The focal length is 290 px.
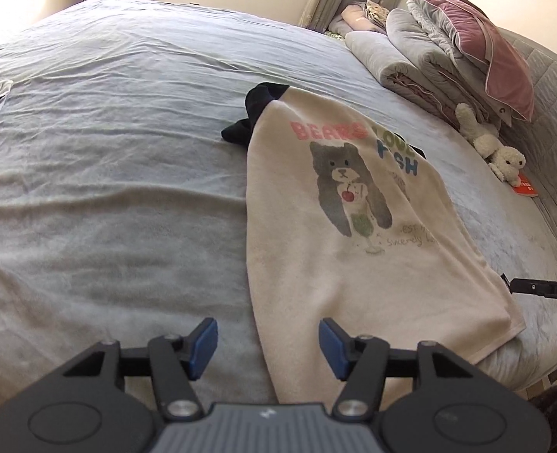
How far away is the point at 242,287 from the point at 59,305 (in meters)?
0.139

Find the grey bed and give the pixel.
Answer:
(114, 175)

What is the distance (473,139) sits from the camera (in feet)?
2.678

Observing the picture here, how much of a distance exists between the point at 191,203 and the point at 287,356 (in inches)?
6.17

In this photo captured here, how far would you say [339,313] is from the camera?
22.0 cm

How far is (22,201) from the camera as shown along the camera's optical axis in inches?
7.44

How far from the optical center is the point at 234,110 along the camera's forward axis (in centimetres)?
40.9

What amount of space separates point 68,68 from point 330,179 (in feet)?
1.720

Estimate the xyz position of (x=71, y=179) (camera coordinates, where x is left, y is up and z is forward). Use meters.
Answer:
(0.199, 0.051, 0.226)

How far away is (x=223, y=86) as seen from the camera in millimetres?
461

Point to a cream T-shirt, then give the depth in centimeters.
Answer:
(347, 253), 26.9 centimeters

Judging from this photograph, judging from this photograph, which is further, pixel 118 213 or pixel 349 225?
pixel 349 225

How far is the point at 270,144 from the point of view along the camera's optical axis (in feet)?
0.997

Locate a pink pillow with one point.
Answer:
[475,35]

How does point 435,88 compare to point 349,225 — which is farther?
point 435,88

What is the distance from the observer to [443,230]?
1.196ft

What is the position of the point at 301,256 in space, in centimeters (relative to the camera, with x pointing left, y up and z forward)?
(-1.9, -2.5, 24.5)

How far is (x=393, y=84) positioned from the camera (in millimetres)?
864

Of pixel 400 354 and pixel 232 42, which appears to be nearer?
pixel 400 354

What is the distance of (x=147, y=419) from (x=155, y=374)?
21mm
